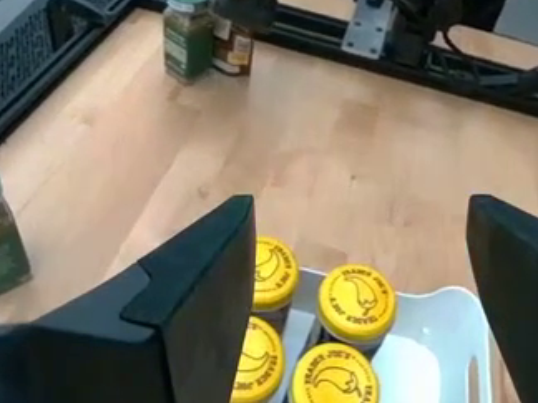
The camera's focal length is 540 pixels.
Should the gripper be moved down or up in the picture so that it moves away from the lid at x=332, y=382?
Up.
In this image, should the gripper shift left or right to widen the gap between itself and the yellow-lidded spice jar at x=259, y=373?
Right.
